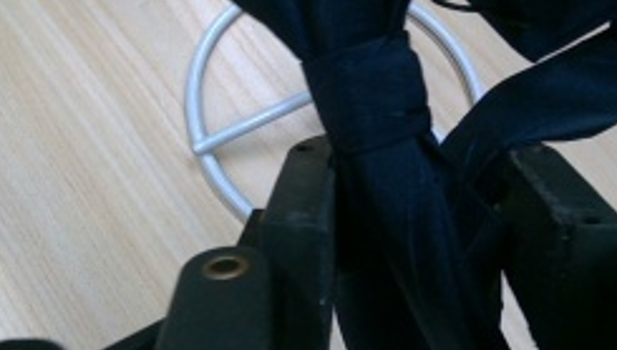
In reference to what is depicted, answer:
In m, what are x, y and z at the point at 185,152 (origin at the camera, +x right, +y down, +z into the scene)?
(-0.048, -0.009, 0.225)

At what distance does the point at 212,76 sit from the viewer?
0.238 meters

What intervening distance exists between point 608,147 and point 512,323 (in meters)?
0.111

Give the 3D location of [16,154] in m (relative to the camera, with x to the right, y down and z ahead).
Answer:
(-0.106, -0.008, 0.213)

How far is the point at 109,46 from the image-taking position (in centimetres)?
23.4

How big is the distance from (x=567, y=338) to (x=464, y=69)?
207mm

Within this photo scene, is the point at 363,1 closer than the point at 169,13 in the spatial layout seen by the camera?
Yes

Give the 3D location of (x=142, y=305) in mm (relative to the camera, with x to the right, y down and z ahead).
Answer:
(-58, 46, 203)

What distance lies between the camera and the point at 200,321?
6.3 centimetres

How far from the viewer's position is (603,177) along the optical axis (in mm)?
261

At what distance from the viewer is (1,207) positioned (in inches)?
8.09

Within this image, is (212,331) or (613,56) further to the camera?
(613,56)

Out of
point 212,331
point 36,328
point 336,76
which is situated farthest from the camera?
point 36,328

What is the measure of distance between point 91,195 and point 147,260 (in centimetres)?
3.2

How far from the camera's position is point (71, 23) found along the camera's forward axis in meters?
0.234

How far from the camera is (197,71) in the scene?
234 millimetres

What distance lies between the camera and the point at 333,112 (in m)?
0.087

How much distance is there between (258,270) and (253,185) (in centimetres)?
15.6

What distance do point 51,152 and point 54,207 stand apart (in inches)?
0.86

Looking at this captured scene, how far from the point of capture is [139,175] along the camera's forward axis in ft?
0.717

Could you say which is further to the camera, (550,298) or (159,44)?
(159,44)

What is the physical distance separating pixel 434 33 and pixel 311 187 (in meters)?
0.209

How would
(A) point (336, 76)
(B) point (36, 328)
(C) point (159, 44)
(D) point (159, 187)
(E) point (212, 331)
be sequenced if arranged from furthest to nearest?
(C) point (159, 44) → (D) point (159, 187) → (B) point (36, 328) → (A) point (336, 76) → (E) point (212, 331)
